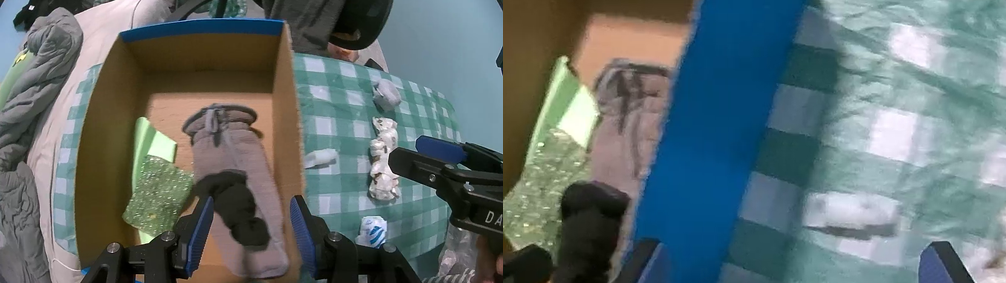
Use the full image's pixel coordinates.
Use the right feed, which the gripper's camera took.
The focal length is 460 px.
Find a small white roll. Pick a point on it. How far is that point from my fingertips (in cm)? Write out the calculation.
Where the fingertips would meet: at (796, 261), depth ~ 12.9 cm
Small white roll: at (849, 211), depth ~ 25.7 cm
Forward = object depth - fingertip depth = 25.7 - 12.9 = 12.8 cm
Right of the fingertips ~ 3.1 cm
Down from the fingertips ~ 0.7 cm
Distance = sqrt(forward**2 + right**2 + down**2) = sqrt(12.8**2 + 3.1**2 + 0.7**2) = 13.2 cm
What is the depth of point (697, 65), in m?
0.207
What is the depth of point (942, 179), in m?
0.258
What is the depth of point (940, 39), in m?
0.277
